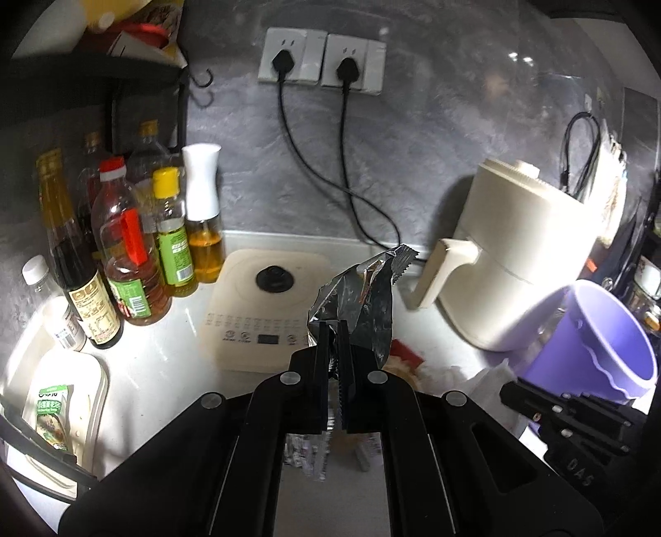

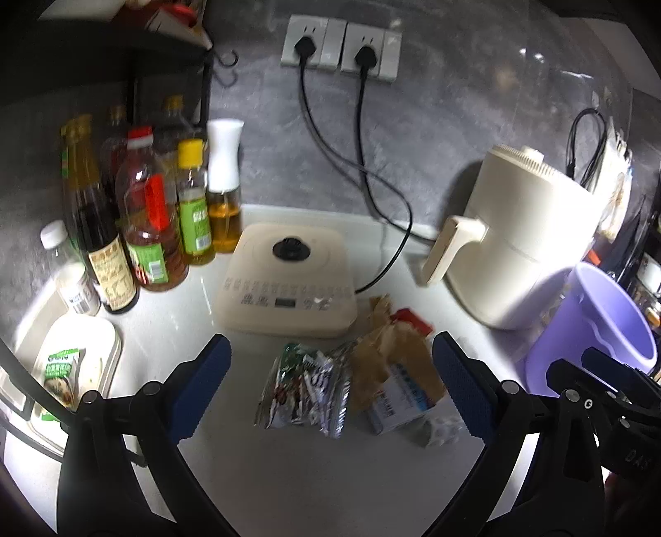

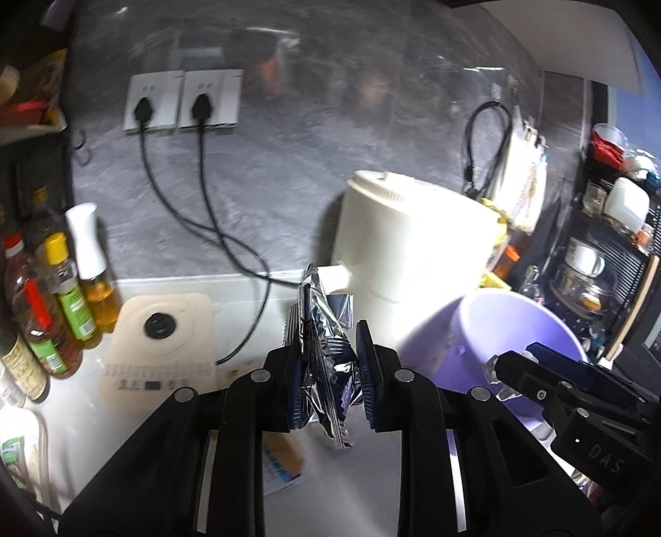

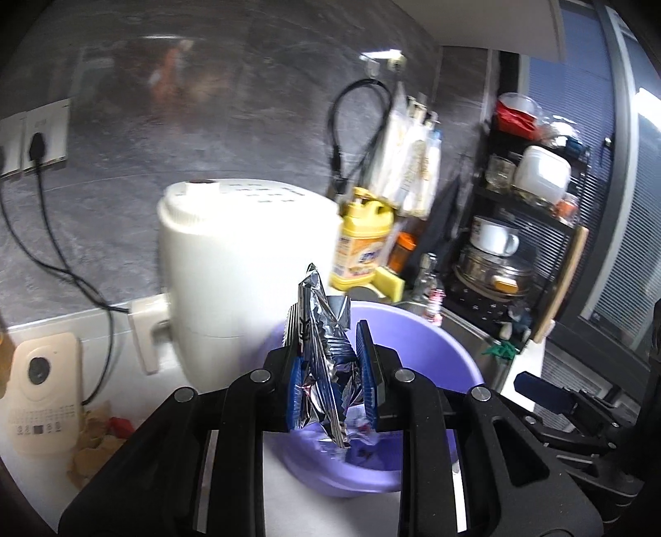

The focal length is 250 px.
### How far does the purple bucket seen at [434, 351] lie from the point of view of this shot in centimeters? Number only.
24.6

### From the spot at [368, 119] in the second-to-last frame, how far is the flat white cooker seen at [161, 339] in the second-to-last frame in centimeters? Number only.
47.7

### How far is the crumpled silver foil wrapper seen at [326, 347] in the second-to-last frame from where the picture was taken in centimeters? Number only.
9.3

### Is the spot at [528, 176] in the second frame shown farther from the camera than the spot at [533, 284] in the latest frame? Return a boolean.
false

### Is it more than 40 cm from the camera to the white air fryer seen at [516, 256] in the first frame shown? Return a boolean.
false

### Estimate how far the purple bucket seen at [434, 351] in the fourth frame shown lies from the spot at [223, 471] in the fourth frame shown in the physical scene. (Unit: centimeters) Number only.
25.2

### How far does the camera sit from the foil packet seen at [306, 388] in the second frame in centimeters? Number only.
18.5

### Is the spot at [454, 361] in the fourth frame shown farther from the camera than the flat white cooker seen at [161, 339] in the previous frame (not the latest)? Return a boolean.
false

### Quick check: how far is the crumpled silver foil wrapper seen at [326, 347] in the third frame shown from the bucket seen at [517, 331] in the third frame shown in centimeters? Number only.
33.6

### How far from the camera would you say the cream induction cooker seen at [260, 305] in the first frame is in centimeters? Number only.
31.6

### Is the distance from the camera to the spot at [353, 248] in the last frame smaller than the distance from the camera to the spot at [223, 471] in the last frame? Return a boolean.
false

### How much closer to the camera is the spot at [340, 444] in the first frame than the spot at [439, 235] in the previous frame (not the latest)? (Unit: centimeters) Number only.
4.4

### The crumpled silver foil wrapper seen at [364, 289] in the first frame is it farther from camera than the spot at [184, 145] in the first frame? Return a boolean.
false

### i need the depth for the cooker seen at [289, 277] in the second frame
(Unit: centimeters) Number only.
33.1

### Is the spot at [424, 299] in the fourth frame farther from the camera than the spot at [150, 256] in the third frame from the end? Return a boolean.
true

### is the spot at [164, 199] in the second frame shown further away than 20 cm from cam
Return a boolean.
true

